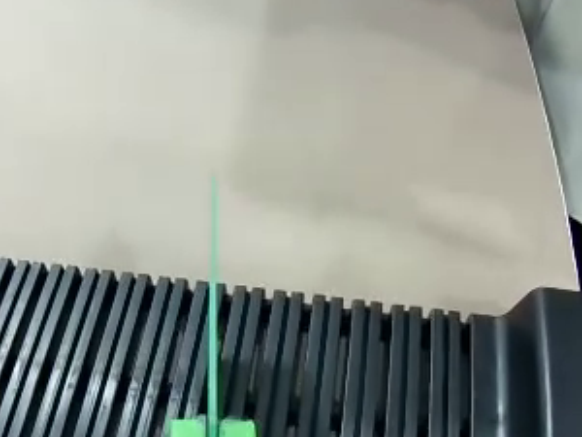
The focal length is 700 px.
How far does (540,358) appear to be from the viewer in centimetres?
23.8

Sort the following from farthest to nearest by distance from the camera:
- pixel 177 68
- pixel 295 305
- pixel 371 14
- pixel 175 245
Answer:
pixel 371 14 → pixel 177 68 → pixel 175 245 → pixel 295 305

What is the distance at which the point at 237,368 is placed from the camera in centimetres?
26.0

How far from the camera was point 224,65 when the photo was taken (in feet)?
1.311

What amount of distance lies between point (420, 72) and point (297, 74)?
2.84 inches

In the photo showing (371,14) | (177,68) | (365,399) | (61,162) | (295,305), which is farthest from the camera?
(371,14)

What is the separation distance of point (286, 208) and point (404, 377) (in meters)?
0.108

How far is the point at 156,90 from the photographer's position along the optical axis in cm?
38.5

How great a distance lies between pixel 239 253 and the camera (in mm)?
314

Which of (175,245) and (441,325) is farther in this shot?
(175,245)

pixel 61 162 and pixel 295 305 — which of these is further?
pixel 61 162

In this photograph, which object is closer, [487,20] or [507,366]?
[507,366]

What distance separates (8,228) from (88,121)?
0.263ft

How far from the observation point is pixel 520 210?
1.102ft

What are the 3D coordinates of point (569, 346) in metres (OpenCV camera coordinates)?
(0.103, 0.045, 0.239)

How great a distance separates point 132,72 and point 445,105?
181mm

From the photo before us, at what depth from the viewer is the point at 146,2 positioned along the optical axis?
443 mm

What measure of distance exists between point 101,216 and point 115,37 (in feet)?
0.482

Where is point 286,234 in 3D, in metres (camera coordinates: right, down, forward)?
(-0.002, 0.007, 0.322)

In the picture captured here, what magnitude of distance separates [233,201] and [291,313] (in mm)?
81

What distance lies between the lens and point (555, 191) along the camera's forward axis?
13.57 inches

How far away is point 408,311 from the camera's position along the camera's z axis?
0.274 m

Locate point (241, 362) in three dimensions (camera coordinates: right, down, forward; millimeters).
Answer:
(-18, 55, 261)
